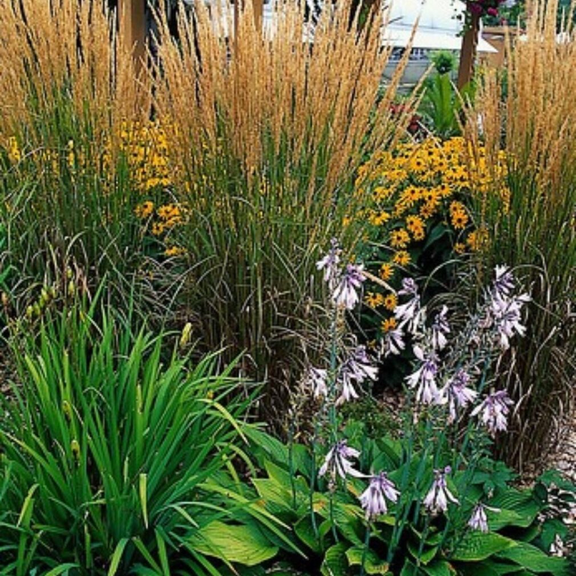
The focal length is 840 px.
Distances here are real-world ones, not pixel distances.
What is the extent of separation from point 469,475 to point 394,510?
221mm

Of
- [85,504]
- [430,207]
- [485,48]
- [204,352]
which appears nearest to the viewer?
[85,504]

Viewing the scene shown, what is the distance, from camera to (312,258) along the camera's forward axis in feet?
8.80

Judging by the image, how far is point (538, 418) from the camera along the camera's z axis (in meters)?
2.91

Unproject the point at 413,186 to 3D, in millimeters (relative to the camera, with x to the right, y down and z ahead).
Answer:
(547, -445, 3670)

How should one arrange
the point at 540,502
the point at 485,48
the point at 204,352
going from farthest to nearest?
1. the point at 485,48
2. the point at 204,352
3. the point at 540,502

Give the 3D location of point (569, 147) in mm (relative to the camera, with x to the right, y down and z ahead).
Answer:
(898, -448, 2680)

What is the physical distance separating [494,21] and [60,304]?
5.86m

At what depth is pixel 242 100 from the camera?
259cm

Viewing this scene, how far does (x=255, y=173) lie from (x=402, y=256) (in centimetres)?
100

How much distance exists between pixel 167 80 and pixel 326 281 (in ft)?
3.44

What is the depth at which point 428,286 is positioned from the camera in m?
3.64

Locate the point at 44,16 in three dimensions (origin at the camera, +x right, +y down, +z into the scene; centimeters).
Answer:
(-84, -94, 292)

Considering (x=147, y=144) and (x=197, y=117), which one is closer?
(x=197, y=117)

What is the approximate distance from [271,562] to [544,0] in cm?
212

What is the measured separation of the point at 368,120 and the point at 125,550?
5.31ft

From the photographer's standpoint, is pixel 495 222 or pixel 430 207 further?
pixel 430 207

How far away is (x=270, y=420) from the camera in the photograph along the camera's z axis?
281 cm

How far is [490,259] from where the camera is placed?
2.86 m

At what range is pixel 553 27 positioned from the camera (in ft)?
8.87

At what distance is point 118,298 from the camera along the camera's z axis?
118 inches

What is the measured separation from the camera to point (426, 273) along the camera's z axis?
12.1 feet

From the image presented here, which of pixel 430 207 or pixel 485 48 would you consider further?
pixel 485 48
